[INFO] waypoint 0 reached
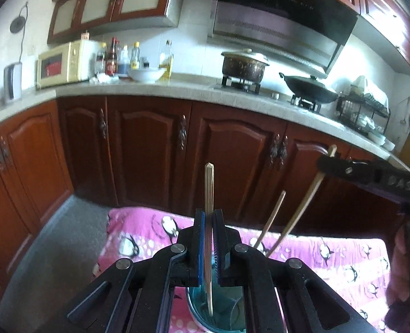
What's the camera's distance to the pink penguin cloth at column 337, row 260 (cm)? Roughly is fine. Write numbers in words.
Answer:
Thirty-one centimetres
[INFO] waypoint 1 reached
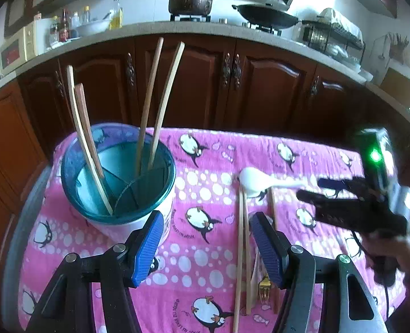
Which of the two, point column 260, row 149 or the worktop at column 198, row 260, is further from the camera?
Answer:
Point column 260, row 149
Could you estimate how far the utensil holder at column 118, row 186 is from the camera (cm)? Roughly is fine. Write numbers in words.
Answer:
Twenty centimetres
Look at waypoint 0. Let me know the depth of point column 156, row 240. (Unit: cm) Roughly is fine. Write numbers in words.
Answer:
Thirty-three centimetres
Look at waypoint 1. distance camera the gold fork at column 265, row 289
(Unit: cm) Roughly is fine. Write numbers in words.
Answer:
Eighteen centimetres
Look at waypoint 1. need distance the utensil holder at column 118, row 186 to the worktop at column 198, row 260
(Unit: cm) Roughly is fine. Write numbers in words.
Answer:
Fourteen centimetres
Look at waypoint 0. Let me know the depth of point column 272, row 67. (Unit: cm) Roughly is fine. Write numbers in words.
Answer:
Ninety-nine centimetres
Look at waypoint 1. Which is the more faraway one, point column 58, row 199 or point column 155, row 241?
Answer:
Point column 58, row 199
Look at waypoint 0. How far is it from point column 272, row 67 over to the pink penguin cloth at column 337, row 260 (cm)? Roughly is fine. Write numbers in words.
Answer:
One hundred fifteen centimetres
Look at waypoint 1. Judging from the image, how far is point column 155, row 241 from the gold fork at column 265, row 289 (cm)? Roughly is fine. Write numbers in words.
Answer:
Eighteen centimetres
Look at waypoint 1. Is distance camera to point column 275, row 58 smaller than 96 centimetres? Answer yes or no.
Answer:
Yes
